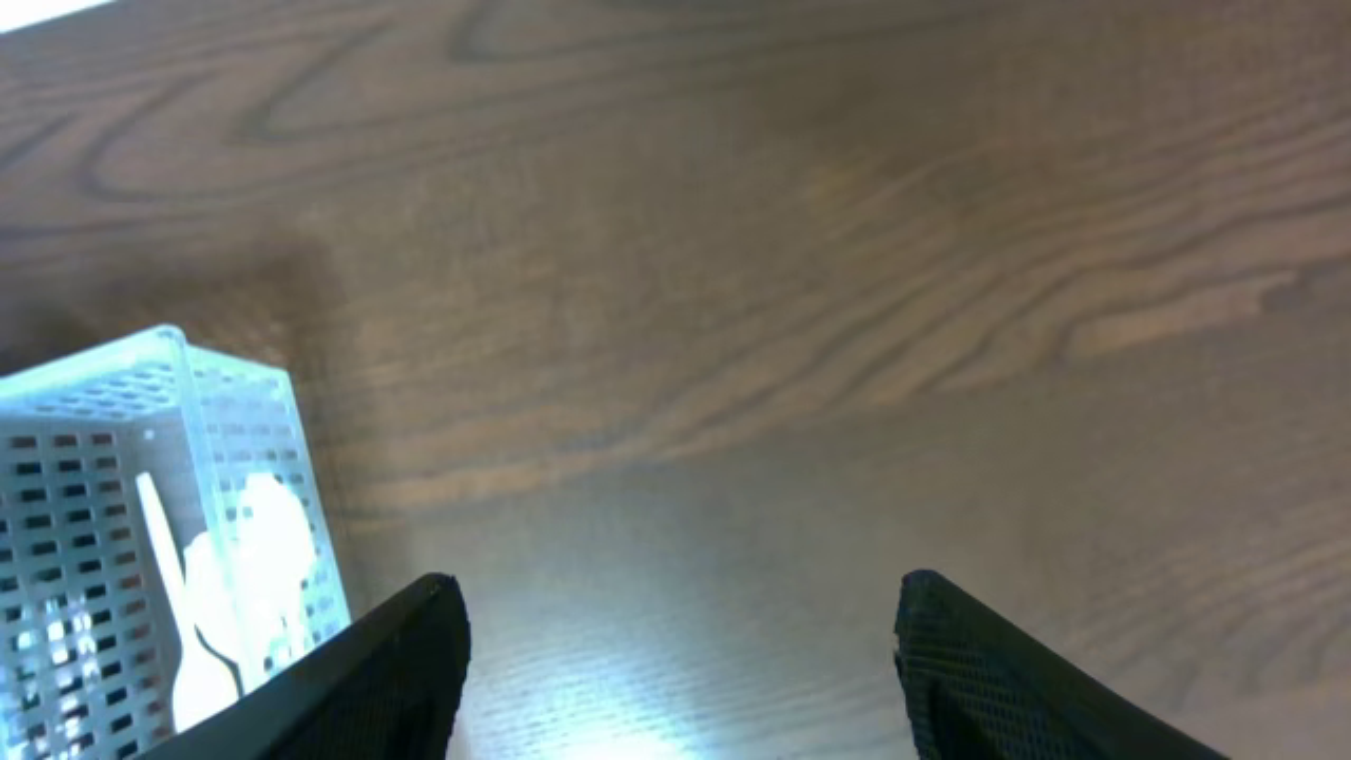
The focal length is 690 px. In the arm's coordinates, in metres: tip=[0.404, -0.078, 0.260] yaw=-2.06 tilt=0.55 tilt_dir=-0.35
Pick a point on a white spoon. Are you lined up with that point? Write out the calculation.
White spoon: pixel (203, 682)
Going straight down, the gripper lands at: (713, 501)
Gap right in the picture: about -0.277 m
Gap up in the picture: about -0.102 m
Picture right, in the arm's axes = (cos(yaw), sin(yaw)) = (cos(-2.06), sin(-2.06)) = (-0.470, -0.883)
Picture up, in the arm's axes = (-sin(yaw), cos(yaw)) = (0.883, -0.470)
Move = gap right * picture right + gap up * picture up = -0.277 * (-0.470, -0.883) + (-0.102) * (0.883, -0.470) = (0.040, 0.293) m
New position = tip + move = (0.404, -0.078) + (0.040, 0.293) = (0.444, 0.215) m
Length of the move = sqrt(0.040^2 + 0.293^2) = 0.296 m
Lined up (within 0.02 m)? 0.296 >= 0.02, so no
